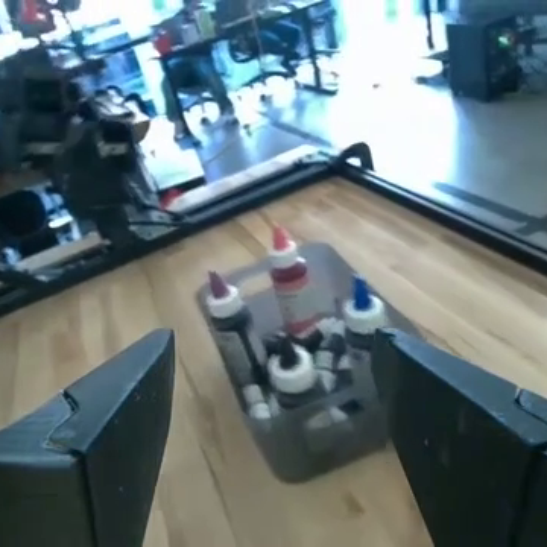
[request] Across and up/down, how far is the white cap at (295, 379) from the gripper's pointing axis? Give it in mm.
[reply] 25 right and 119 down
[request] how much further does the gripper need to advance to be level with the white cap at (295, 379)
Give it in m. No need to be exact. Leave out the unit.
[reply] 0.18
